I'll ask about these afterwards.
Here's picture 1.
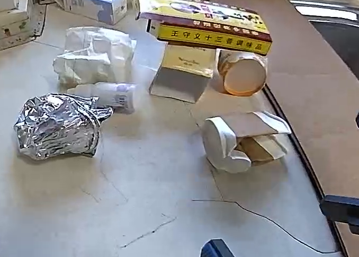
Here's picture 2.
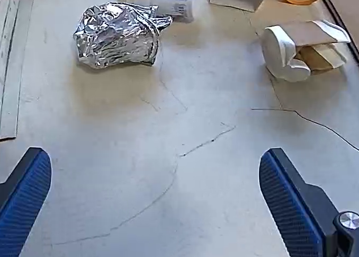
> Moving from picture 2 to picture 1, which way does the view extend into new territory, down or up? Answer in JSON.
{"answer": "up"}
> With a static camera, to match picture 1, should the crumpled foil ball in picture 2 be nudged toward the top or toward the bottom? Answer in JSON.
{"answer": "toward the bottom"}
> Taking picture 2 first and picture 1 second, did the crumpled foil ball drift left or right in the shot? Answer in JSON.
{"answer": "left"}
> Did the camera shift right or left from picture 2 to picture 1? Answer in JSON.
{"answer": "right"}
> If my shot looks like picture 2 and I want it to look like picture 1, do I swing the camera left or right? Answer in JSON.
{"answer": "right"}
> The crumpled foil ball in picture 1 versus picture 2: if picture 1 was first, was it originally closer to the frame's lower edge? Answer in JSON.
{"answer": "yes"}
